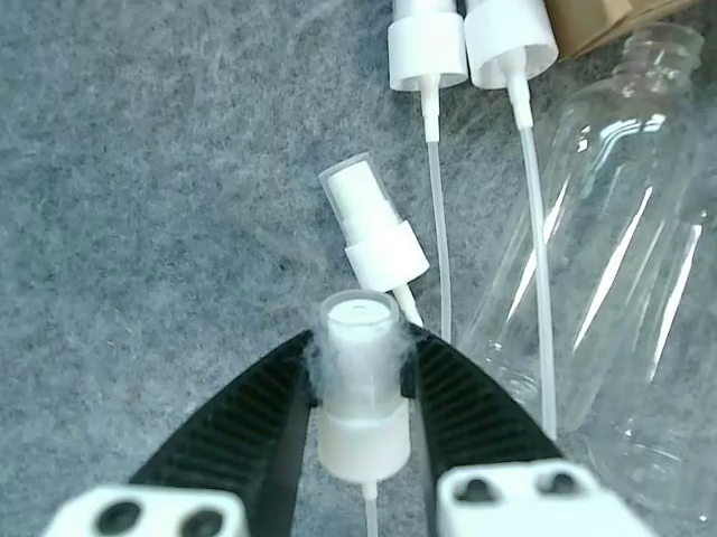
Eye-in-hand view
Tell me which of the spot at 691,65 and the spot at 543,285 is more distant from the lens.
spot at 543,285
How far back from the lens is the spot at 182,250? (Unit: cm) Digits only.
17.8
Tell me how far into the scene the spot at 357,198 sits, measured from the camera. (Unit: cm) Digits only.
15.2
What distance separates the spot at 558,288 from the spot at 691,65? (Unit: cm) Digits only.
7.3
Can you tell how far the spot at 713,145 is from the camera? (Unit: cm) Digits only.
15.5
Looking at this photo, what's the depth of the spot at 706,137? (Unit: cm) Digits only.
15.5
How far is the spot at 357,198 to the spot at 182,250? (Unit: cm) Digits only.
6.9
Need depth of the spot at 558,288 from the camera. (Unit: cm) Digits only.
16.8
